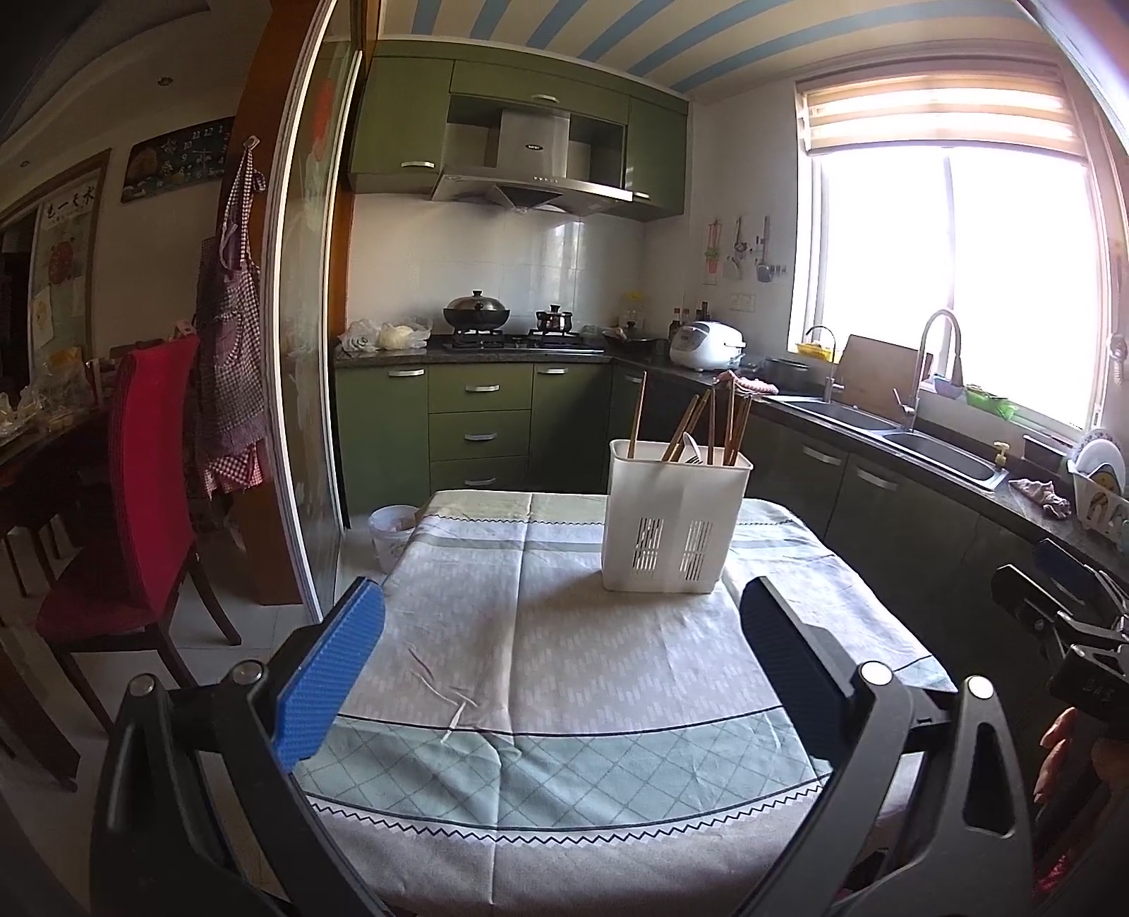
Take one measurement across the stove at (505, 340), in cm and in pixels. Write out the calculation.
Actual size ~ 67.5 cm
Opposite edges: (450, 338), (585, 343)
Size in pixels = sqrt((585 - 450)**2 + (343 - 338)**2) = 135 px
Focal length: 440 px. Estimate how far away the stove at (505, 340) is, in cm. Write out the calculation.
Depth = focal length * actual size / size in pixels = 440 * 67.5 / 135 = 220.0 cm
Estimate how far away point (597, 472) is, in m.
2.220
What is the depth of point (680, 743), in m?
0.274
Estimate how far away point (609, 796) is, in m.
0.230
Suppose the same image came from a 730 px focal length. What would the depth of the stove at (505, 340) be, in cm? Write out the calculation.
Depth = focal length * actual size / size in pixels = 730 * 67.5 / 135 = 365.0 cm
